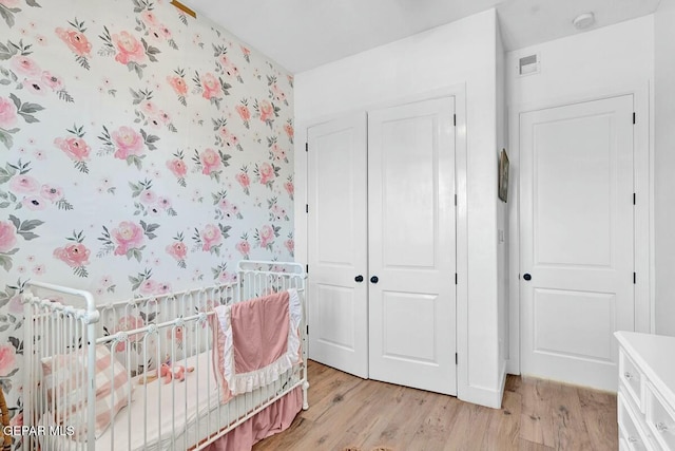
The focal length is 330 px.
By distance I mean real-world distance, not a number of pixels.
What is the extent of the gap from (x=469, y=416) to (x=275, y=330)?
1.32m

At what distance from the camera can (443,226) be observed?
2336 mm

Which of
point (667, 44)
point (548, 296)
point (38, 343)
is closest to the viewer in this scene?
point (38, 343)

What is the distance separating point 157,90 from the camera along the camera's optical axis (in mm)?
1972

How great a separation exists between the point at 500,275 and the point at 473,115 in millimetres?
1110

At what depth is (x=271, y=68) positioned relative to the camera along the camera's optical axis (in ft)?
9.29

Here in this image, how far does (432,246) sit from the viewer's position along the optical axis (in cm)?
238

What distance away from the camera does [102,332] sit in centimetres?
171

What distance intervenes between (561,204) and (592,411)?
1.40 metres

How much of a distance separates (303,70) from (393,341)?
96.5 inches

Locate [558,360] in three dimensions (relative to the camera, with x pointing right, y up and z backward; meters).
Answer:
(1.68, -1.03, -2.53)

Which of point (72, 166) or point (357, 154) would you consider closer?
point (72, 166)

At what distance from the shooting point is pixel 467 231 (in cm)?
225

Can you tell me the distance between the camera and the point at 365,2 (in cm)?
213

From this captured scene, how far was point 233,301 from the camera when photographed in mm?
2443

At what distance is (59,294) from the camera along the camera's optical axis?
1549mm

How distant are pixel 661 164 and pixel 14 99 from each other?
3492mm

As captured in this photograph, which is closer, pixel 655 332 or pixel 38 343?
pixel 38 343

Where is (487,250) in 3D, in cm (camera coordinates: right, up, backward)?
(99, -17, -218)

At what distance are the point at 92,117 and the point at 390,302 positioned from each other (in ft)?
7.11

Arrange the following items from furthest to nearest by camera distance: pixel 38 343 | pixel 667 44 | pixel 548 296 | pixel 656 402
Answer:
pixel 548 296 > pixel 667 44 > pixel 38 343 > pixel 656 402

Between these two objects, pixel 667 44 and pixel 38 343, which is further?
pixel 667 44

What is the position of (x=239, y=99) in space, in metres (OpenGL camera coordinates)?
(-0.74, 0.96, -2.53)
